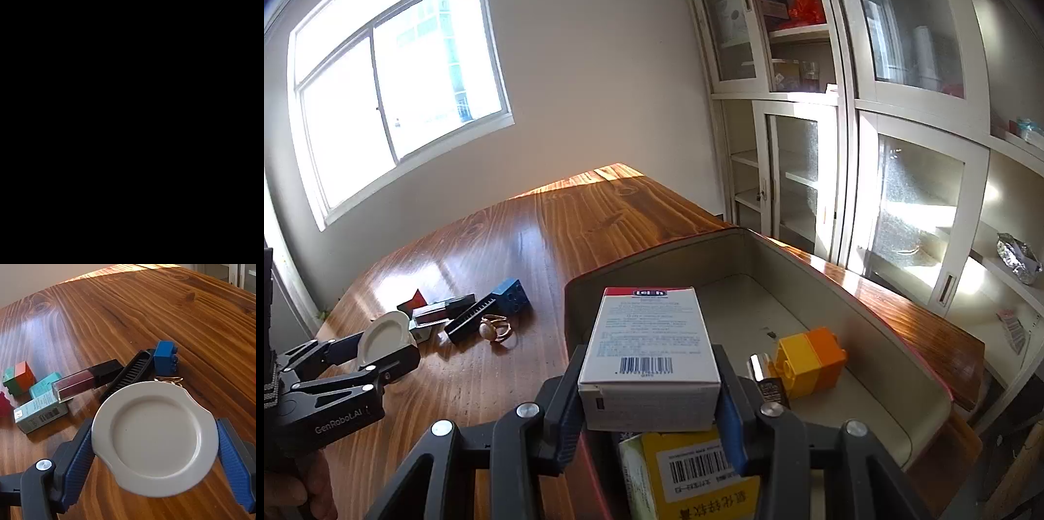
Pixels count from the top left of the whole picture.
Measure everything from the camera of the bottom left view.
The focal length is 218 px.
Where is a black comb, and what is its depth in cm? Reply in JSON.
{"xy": [130, 373], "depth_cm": 26.5}
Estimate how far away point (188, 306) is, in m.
0.414
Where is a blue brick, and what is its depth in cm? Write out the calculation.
Position in the image: (166, 357)
Opposite edges: (165, 340), (165, 376)
Apparent size = 376 - 340 = 36 px
Real size: about 4.5 cm
Depth = focal length * real size / apparent size = 218 * 4.5 / 36 = 27.2 cm
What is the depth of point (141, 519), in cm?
14.6
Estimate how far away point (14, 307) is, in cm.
57.9
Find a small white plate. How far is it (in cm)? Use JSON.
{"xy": [155, 447], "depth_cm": 10.4}
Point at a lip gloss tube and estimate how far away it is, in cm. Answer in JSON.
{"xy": [87, 382], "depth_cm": 24.0}
